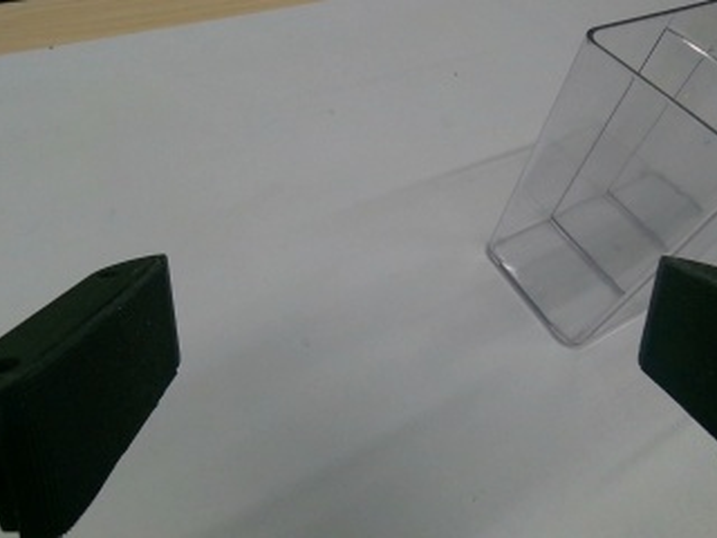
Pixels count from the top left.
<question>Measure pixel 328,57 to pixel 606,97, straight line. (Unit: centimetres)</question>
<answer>19.8 centimetres</answer>
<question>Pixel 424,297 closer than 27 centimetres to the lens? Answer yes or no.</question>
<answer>yes</answer>
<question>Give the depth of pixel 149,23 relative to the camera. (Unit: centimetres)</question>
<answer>33.4 centimetres</answer>
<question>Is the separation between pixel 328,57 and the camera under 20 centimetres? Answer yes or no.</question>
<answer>no</answer>
